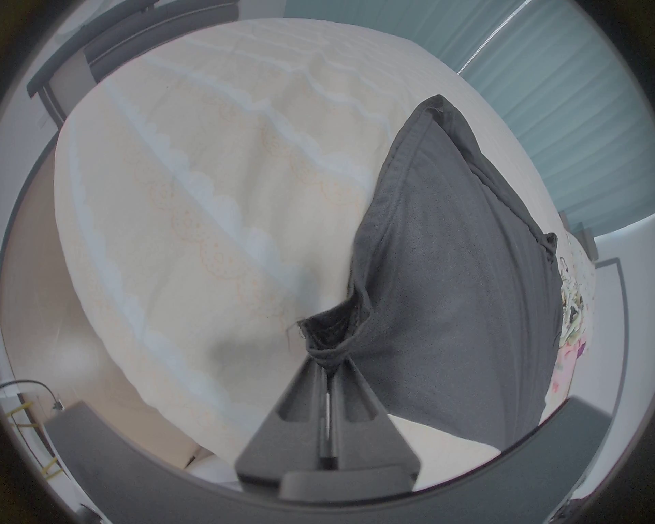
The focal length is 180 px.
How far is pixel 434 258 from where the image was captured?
0.12m

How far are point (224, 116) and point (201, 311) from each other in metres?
0.14

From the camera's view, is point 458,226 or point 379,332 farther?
point 458,226

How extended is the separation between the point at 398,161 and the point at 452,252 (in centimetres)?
8.6

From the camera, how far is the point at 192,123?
0.09 meters

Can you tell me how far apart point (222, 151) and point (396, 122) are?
0.16 metres

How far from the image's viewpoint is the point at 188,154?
0.283 ft

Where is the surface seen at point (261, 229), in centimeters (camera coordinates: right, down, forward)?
(-3.5, -1.8, 9.1)

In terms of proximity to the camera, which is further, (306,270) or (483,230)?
(483,230)

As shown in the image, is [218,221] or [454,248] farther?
[454,248]

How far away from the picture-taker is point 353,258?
101 mm

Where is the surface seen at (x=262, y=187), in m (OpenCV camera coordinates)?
(-0.037, -0.043, 0.095)

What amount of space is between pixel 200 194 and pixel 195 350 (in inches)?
3.34

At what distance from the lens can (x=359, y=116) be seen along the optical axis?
0.13 meters

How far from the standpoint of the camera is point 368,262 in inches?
4.08

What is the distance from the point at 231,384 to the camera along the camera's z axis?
2.83 inches

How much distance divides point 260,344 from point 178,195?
96mm

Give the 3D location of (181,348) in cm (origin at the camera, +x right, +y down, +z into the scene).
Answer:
(-7.4, 4.4, 6.9)

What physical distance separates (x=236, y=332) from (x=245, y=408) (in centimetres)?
4.2

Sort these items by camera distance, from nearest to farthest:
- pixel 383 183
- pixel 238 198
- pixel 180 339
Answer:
pixel 180 339
pixel 238 198
pixel 383 183

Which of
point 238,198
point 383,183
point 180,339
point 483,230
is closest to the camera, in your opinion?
point 180,339

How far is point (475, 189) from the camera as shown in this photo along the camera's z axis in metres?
0.15

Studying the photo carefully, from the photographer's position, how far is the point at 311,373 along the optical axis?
0.07m
